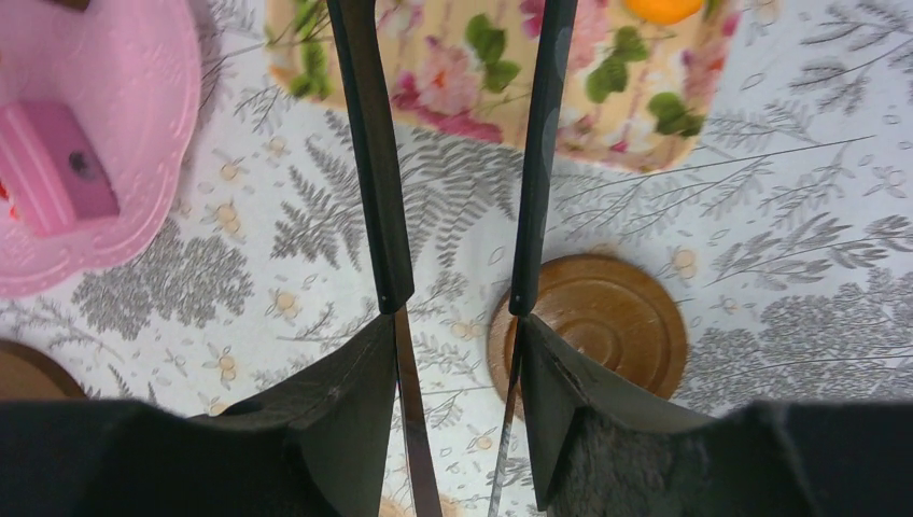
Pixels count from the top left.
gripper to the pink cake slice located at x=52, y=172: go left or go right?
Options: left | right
left
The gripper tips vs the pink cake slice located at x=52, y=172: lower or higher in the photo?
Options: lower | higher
lower
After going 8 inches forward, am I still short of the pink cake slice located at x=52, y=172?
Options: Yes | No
No
